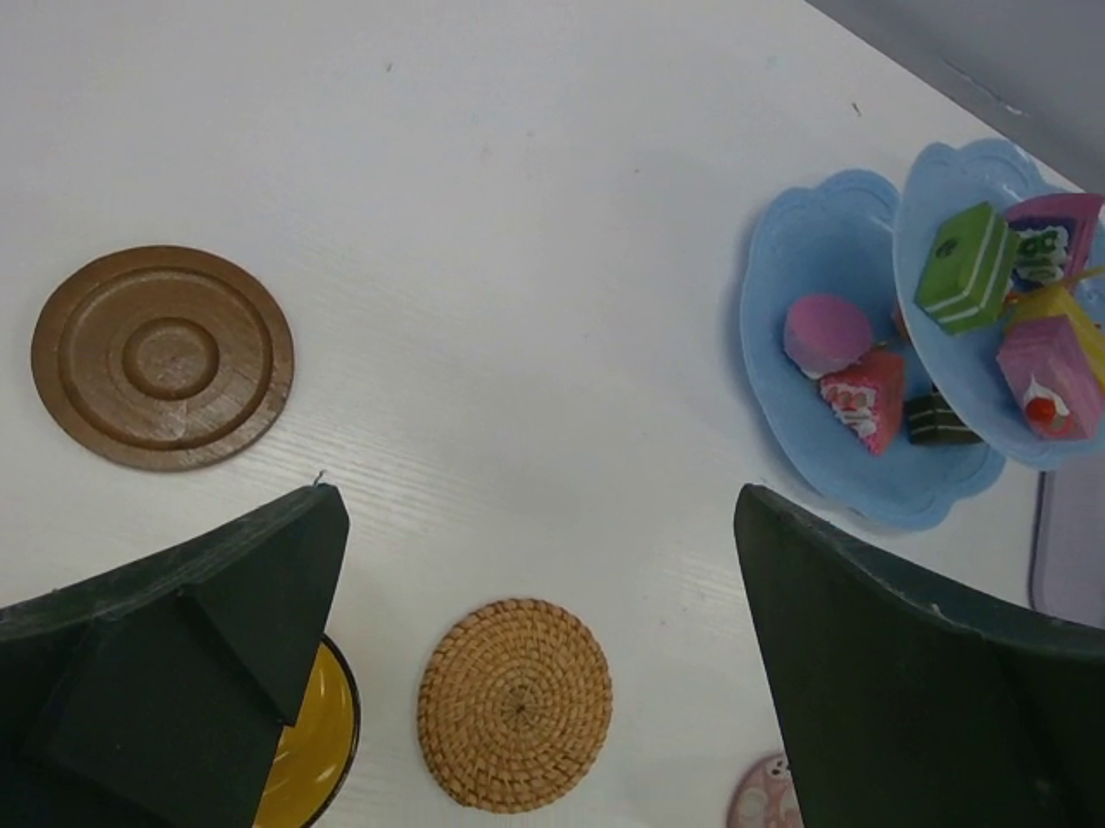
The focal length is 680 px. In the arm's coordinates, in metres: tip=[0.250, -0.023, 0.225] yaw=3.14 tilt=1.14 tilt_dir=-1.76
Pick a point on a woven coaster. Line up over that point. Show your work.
Woven coaster: pixel (515, 697)
Going straight down, the gripper lands at: (395, 534)
Gap right in the image ~ 0.066 m
Gap up in the image ~ -0.083 m
Image right, in the arm's axes = (cos(yaw), sin(yaw)) = (cos(3.14), sin(3.14)) = (-1.000, 0.002)
Image up, in the arm's axes = (-sin(yaw), cos(yaw)) = (-0.002, -1.000)
Move = gap right * image right + gap up * image up = 0.066 * (-1.000, 0.002) + (-0.083) * (-0.002, -1.000) = (-0.066, 0.083) m
Target = tip + move = (0.250, -0.023) + (-0.066, 0.083) = (0.184, 0.060) m
Length of the move = sqrt((-0.066)**2 + 0.083**2) = 0.106 m
Lined up to begin with (within 0.02 m)? 0.106 >= 0.02, so no
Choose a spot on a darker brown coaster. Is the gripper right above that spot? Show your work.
Darker brown coaster: pixel (163, 363)
Going straight down, the gripper lands at: (395, 534)
Gap right in the image ~ -0.114 m
Gap up in the image ~ 0.076 m
Image right, in the arm's axes = (cos(yaw), sin(yaw)) = (cos(3.14), sin(3.14)) = (-1.000, 0.002)
Image up, in the arm's axes = (-sin(yaw), cos(yaw)) = (-0.002, -1.000)
Move = gap right * image right + gap up * image up = -0.114 * (-1.000, 0.002) + 0.076 * (-0.002, -1.000) = (0.114, -0.076) m
Target = tip + move = (0.250, -0.023) + (0.114, -0.076) = (0.364, -0.099) m
Length of the move = sqrt(0.114**2 + (-0.076)**2) = 0.137 m
Lined up (within 0.02 m)? 0.137 >= 0.02, so no
